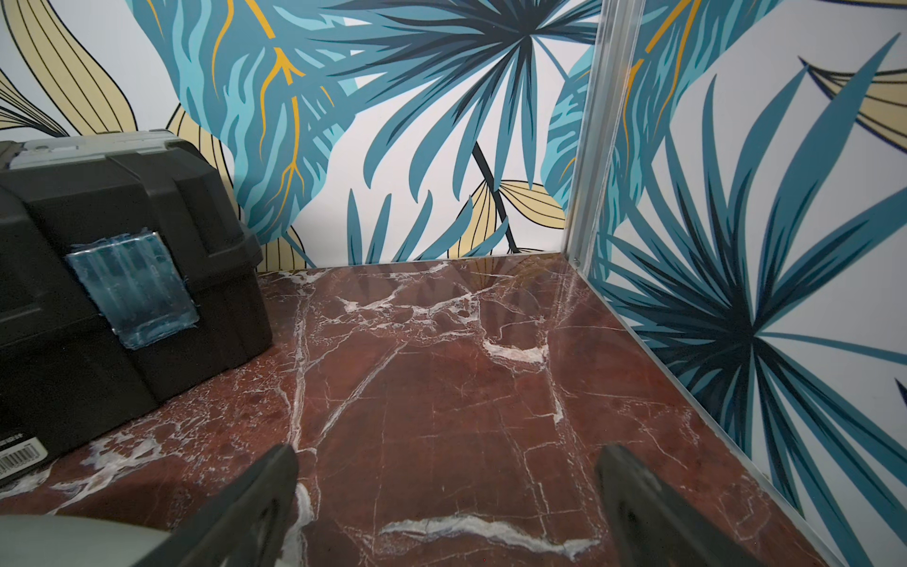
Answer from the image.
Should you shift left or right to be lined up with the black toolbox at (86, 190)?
Left
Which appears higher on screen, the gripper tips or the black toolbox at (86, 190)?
The black toolbox at (86, 190)
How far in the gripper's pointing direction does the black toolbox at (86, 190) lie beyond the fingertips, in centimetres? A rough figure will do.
Around 14 centimetres
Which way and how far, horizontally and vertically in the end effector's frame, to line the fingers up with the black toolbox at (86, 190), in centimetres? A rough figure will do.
Left: 23 centimetres and up: 4 centimetres
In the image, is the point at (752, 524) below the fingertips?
Yes
